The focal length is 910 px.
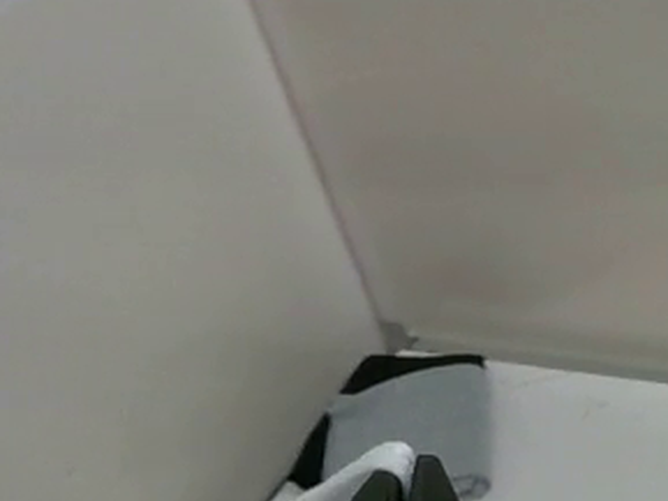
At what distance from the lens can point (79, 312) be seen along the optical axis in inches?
35.12

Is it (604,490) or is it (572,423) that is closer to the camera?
(604,490)

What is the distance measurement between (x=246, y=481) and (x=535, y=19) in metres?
0.608

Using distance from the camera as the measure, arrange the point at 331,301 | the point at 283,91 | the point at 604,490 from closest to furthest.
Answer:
the point at 604,490
the point at 283,91
the point at 331,301

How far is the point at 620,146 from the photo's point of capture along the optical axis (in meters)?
0.832

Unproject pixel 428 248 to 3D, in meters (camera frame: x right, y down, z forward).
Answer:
(0.113, -0.002, 1.077)

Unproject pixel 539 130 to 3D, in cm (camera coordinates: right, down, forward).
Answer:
(19.9, -11.5, 88.0)

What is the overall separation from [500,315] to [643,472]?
29.3cm

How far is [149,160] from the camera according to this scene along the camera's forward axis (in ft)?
3.100

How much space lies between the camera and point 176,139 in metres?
0.972

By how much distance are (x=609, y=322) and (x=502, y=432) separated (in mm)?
168

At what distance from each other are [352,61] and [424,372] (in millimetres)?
341

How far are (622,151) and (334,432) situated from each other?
0.430 m

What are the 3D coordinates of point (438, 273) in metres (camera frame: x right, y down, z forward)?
(0.126, 0.028, 1.096)

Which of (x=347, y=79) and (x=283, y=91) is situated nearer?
(x=347, y=79)

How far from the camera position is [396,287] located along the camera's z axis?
116.0cm

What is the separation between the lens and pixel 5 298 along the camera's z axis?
2.740ft

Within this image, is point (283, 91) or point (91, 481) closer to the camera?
point (91, 481)

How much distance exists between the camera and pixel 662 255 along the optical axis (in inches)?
34.25

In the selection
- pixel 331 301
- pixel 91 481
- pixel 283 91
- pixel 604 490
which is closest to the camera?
pixel 604 490

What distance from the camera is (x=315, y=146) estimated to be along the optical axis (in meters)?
1.097

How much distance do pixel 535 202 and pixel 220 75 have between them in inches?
14.13

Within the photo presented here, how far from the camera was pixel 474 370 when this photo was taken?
0.999m
